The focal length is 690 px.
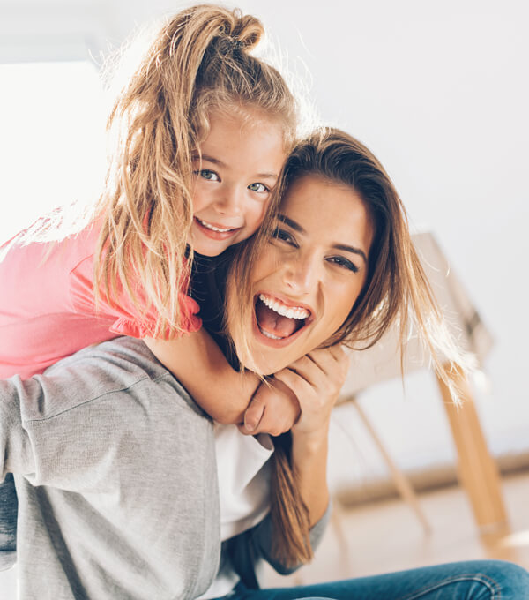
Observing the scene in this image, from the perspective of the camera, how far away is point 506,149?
226 cm

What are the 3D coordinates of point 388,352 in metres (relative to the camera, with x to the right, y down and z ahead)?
(0.24, 0.10, 1.31)

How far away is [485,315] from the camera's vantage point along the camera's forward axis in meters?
2.32

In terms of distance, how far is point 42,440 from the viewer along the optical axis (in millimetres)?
748

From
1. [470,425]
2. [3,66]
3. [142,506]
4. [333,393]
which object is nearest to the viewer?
[142,506]

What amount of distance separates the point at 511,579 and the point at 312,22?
183 centimetres

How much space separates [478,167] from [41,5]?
1.53 metres

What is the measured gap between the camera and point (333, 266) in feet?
3.07

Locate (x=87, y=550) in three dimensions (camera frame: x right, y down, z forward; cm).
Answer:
(-22, 31, 85)

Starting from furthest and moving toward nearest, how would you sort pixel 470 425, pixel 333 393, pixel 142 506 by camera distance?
pixel 470 425 → pixel 333 393 → pixel 142 506

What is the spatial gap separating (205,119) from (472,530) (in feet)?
4.86

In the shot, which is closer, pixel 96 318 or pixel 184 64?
pixel 184 64

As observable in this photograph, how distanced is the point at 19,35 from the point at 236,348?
1.78 m

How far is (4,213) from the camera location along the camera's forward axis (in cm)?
206

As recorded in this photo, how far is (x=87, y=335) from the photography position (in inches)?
42.4

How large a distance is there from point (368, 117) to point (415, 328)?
1.46 metres

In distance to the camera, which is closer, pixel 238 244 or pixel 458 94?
pixel 238 244

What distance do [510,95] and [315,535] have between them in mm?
1714

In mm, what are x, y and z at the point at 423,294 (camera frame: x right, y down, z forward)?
(213, -8, 917)

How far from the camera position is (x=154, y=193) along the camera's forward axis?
835 mm

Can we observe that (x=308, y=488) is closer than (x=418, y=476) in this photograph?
Yes

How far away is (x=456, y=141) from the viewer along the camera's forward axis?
2279 mm

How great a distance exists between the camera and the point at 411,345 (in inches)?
51.1
